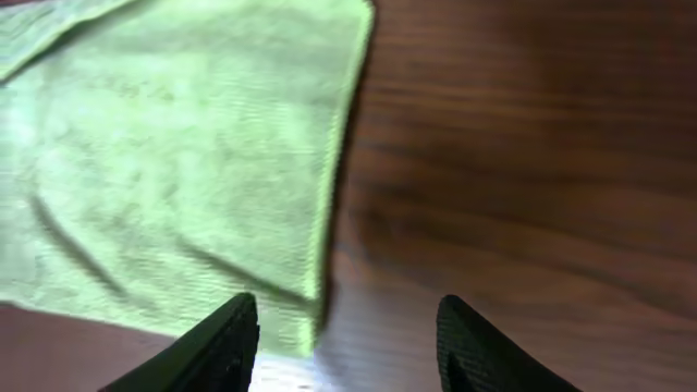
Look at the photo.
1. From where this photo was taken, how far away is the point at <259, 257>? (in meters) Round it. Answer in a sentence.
It's roughly 0.16 metres from the lens.
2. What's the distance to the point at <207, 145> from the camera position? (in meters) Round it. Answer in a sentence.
It's roughly 0.17 metres from the lens.
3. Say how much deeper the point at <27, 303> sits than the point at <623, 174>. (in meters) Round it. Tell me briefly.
Around 0.04 metres, I think.
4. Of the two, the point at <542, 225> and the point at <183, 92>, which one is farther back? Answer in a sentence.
The point at <183, 92> is further.
